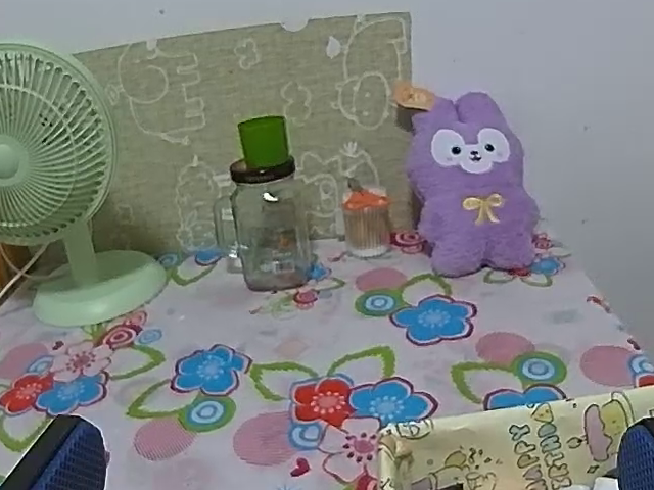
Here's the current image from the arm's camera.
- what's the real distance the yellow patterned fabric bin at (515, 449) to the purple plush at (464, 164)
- I get 42.1 centimeters.
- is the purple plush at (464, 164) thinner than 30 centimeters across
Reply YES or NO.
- YES.
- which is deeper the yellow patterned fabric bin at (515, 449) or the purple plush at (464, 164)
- Farther: the purple plush
